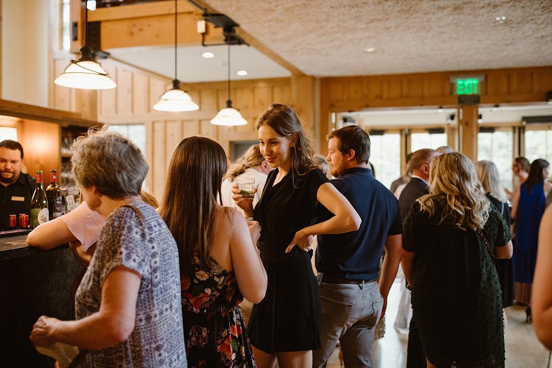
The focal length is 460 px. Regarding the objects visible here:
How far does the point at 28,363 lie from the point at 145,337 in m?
1.17

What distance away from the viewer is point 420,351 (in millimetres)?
3119

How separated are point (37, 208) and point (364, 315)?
2.00 meters

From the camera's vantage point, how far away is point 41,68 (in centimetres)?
781

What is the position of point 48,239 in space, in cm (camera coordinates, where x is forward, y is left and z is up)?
(176, 87, -21)

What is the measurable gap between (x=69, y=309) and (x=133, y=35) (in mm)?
4535

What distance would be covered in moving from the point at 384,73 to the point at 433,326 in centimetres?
537

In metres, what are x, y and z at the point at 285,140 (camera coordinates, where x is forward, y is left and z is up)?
(2.12, -0.04, 0.20)

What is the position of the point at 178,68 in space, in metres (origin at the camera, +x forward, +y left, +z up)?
(7.61, 1.60, 1.90)

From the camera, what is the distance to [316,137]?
7.60 metres

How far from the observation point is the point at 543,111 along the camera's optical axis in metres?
11.6

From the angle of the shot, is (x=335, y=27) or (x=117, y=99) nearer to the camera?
(x=335, y=27)

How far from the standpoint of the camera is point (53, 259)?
2.23 meters

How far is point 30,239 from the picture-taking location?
180 centimetres

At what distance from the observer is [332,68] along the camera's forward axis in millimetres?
6758

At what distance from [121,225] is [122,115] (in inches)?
331

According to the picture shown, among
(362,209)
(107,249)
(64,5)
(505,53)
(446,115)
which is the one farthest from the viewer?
(446,115)

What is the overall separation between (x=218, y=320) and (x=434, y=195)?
4.81 ft

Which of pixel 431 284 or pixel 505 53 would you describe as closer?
pixel 431 284

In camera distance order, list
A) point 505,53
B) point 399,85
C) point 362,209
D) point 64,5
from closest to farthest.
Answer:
point 362,209 → point 505,53 → point 399,85 → point 64,5

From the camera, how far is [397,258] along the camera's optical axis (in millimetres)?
2562

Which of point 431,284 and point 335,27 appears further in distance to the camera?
point 335,27

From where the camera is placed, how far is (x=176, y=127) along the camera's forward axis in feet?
29.1
